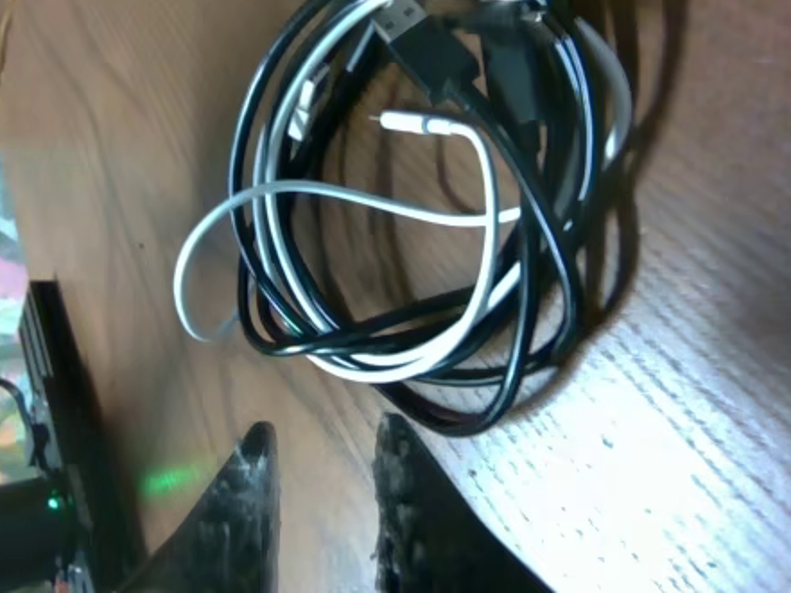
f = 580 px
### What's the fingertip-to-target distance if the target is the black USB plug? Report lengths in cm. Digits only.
10.2

